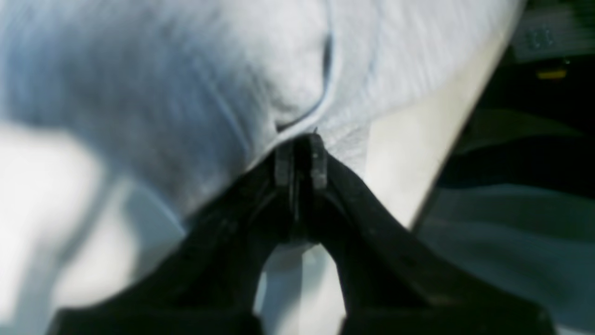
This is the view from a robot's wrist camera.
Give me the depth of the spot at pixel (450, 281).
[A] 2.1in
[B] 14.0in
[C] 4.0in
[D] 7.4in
[A]
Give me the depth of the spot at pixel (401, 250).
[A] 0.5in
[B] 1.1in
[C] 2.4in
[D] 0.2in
[C]
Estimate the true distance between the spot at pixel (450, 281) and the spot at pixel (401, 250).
0.4in
